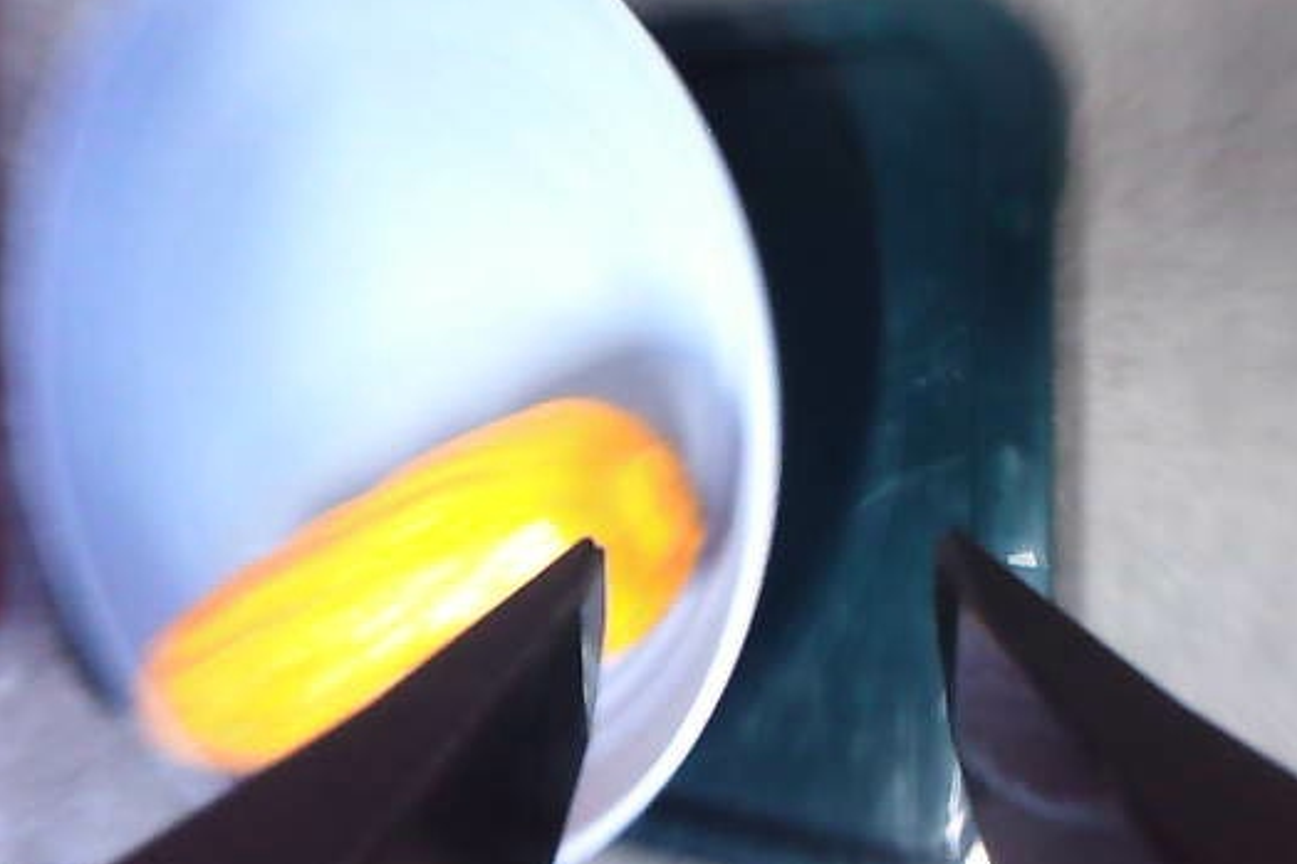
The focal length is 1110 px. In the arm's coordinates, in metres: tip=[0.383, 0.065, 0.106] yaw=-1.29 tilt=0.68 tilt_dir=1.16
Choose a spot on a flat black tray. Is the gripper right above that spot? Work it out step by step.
Flat black tray: at (922, 409)
Spot straight below the gripper: (998, 501)
Offset right in the picture: about -0.013 m
Offset up in the picture: about 0.015 m
Picture right, in the arm's axes = (cos(yaw), sin(yaw)) = (cos(-1.29), sin(-1.29)) = (0.277, -0.961)
Picture up, in the arm's axes = (-sin(yaw), cos(yaw)) = (0.961, 0.277)
Move = offset right * picture right + offset up * picture up = -0.013 * (0.277, -0.961) + 0.015 * (0.961, 0.277) = (0.011, 0.017) m
Goal = tip + move = (0.383, 0.065) + (0.011, 0.017) = (0.394, 0.082) m
Length of the move = sqrt(0.011^2 + 0.017^2) = 0.02025 m
Lined up (within 0.02 m)? 0.02025 >= 0.02, so no
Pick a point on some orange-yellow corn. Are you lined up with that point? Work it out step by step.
Orange-yellow corn: at (414, 575)
Spot straight below the gripper: (998, 501)
Offset right in the picture: about -0.083 m
Offset up in the picture: about -0.014 m
Picture right, in the arm's axes = (cos(yaw), sin(yaw)) = (cos(-1.29), sin(-1.29)) = (0.277, -0.961)
Picture up, in the arm's axes = (-sin(yaw), cos(yaw)) = (0.961, 0.277)
Move = offset right * picture right + offset up * picture up = -0.083 * (0.277, -0.961) + (-0.014) * (0.961, 0.277) = (-0.036, 0.076) m
Goal = tip + move = (0.383, 0.065) + (-0.036, 0.076) = (0.347, 0.141) m
Length of the move = sqrt((-0.036)^2 + 0.076^2) = 0.084 m
Lined up (within 0.02 m)? 0.084 >= 0.02, so no
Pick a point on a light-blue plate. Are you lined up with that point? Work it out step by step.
Light-blue plate: at (305, 159)
Spot straight below the gripper: (998, 501)
Offset right in the picture: about -0.156 m
Offset up in the picture: about 0.066 m
Picture right, in the arm's axes = (cos(yaw), sin(yaw)) = (cos(-1.29), sin(-1.29)) = (0.277, -0.961)
Picture up, in the arm's axes = (-sin(yaw), cos(yaw)) = (0.961, 0.277)
Move = offset right * picture right + offset up * picture up = -0.156 * (0.277, -0.961) + 0.066 * (0.961, 0.277) = (0.020, 0.168) m
Goal = tip + move = (0.383, 0.065) + (0.020, 0.168) = (0.403, 0.233) m
Length of the move = sqrt(0.020^2 + 0.168^2) = 0.169 m
Lined up (within 0.02 m)? 0.169 >= 0.02, so no
